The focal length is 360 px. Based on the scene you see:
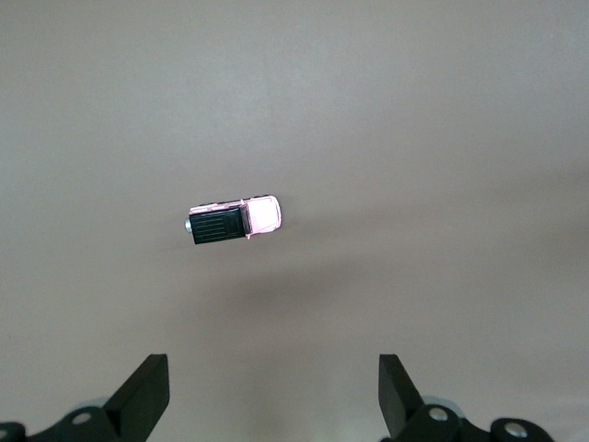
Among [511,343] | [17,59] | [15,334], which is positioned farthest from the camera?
[511,343]

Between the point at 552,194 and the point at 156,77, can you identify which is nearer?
the point at 156,77

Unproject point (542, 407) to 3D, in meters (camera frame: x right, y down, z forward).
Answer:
(0.436, 0.324, 0.629)

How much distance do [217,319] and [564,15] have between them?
66.8cm

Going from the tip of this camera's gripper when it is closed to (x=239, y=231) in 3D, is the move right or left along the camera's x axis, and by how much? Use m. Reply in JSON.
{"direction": "left", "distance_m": 0.068}

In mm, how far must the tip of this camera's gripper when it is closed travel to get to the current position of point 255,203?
349

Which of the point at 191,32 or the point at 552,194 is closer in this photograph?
the point at 191,32

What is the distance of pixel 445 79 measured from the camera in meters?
0.50

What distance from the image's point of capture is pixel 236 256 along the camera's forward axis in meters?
0.54

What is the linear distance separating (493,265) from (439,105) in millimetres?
268

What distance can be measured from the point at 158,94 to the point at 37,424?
22.04 inches

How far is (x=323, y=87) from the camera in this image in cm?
49.7

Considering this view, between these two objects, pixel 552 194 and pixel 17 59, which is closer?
pixel 17 59

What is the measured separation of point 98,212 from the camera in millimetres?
513

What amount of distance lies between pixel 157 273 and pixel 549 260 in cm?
62.1

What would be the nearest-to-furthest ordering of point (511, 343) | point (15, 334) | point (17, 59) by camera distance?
point (17, 59)
point (15, 334)
point (511, 343)

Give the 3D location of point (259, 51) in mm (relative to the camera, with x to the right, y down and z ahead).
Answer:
(-52, -236, 481)

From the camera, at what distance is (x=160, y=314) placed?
1.805ft

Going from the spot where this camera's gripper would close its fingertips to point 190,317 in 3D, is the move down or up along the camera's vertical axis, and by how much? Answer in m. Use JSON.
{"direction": "down", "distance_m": 0.081}

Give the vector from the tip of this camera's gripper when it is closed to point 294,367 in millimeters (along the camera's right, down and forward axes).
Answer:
(5, 172, 419)

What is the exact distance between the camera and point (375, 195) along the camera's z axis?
532mm

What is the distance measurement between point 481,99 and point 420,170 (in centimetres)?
13.3

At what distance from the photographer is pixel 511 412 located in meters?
0.63

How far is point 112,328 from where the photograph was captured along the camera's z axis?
1.806ft

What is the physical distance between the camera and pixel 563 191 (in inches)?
21.61

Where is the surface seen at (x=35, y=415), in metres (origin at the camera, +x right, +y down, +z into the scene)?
(-0.423, 0.308, 0.572)

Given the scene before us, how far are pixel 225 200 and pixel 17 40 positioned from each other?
0.34 m
